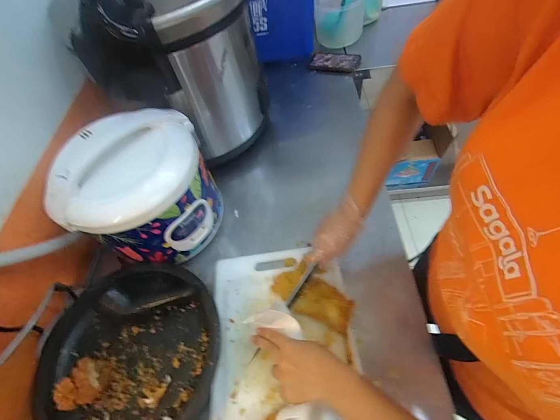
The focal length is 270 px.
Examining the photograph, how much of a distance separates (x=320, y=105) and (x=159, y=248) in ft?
1.942

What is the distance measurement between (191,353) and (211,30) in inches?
21.36

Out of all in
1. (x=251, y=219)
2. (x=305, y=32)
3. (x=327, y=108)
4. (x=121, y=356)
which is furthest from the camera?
(x=305, y=32)

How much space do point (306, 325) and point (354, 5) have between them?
904 millimetres

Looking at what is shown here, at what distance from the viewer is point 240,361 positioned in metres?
0.465

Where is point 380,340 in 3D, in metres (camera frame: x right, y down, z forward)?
(0.171, 0.221, 0.466)

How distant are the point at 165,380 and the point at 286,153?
545 mm

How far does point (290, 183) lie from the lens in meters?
0.677

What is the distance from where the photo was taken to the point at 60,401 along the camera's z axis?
401mm

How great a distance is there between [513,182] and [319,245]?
300 mm

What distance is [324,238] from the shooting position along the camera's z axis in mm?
473

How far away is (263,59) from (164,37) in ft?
1.789

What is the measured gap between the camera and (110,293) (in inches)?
18.46

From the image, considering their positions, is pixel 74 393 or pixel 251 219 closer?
pixel 74 393

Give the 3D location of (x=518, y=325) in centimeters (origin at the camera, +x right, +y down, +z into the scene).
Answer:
(17.2, 8.3, 19.7)

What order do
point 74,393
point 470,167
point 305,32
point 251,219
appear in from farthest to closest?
1. point 305,32
2. point 251,219
3. point 74,393
4. point 470,167

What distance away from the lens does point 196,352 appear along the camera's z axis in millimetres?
449

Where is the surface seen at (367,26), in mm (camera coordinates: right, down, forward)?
(304, -641, 957)

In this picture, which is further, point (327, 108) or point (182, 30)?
point (327, 108)

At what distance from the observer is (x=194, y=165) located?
479 mm

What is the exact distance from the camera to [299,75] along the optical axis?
0.869 meters

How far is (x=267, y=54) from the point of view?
915 millimetres
